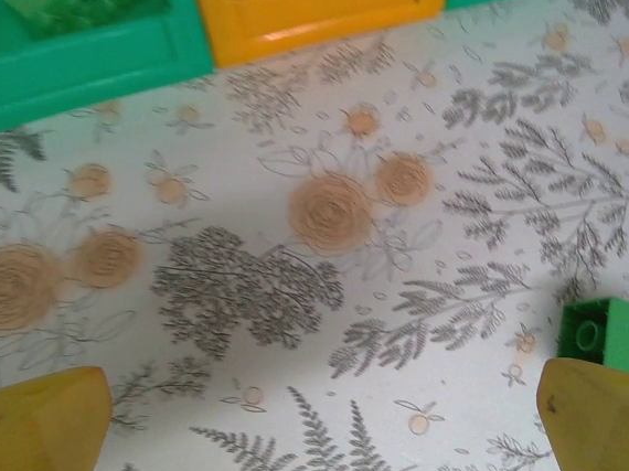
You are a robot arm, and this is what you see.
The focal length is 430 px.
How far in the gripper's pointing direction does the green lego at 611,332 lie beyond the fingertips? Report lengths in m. Roughly 0.07 m ahead of the tips.
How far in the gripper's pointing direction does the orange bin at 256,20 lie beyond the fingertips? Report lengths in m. Roughly 0.15 m ahead of the tips.
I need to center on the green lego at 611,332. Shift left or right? I'm going with right.
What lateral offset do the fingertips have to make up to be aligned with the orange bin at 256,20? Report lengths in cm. About 3 cm left, I think.
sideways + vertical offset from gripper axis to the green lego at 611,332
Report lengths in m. It's 0.12 m right and 0.04 m down in the gripper's frame.
